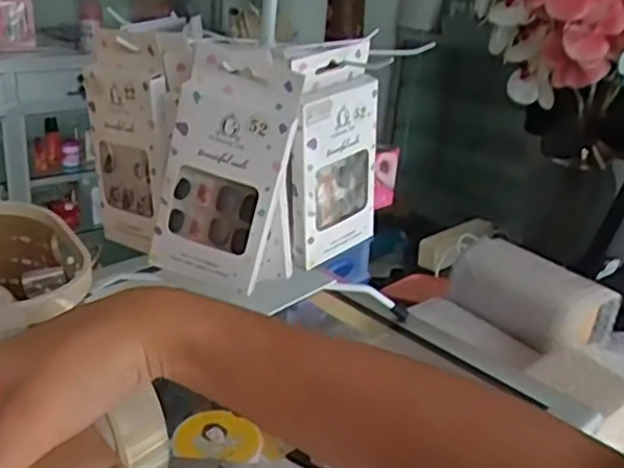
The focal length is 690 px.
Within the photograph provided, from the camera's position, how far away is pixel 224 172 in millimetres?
405

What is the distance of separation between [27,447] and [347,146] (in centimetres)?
28.2

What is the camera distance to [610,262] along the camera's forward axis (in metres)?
0.961

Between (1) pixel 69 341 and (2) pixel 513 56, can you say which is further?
(2) pixel 513 56

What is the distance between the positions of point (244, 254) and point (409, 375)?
16.9 cm

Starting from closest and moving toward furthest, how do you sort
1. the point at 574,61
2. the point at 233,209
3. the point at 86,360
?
the point at 86,360
the point at 233,209
the point at 574,61

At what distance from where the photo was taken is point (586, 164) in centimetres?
122.0

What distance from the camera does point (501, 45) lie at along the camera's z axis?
1.249 meters

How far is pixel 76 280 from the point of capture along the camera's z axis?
397 mm

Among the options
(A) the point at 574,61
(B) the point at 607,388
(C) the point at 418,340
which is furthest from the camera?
(A) the point at 574,61

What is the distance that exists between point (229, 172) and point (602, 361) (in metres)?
0.466

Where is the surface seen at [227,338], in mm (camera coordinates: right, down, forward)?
(-34, 42, 273)

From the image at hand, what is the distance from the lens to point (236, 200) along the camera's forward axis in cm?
41.3

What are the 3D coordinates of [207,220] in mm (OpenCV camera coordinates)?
(-65, -8, 423)

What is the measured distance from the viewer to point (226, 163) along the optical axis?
402 millimetres

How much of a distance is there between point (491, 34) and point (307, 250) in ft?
3.121

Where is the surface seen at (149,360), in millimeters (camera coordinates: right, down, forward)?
(-65, 51, 274)

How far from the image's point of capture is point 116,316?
259mm

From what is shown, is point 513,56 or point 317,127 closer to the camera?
point 317,127

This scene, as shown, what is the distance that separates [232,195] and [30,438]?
0.672 feet

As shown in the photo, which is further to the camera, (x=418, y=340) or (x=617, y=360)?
(x=617, y=360)

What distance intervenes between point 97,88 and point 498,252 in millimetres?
503

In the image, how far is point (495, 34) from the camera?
125.3cm
